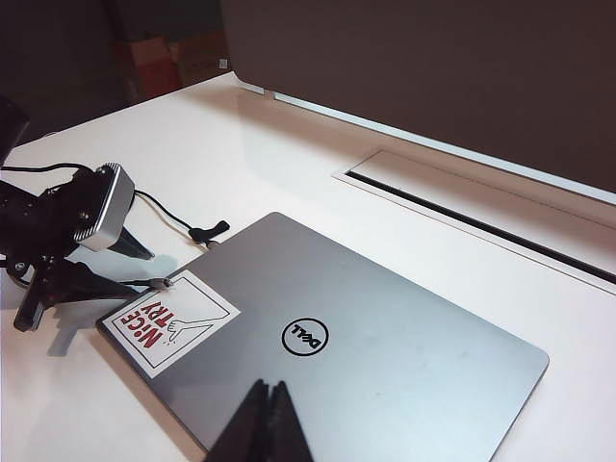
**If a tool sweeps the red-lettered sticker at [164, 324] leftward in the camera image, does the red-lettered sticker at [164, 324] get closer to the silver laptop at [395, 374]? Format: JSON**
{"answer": "no"}

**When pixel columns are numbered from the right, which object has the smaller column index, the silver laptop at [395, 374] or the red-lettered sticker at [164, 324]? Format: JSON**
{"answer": "the silver laptop"}

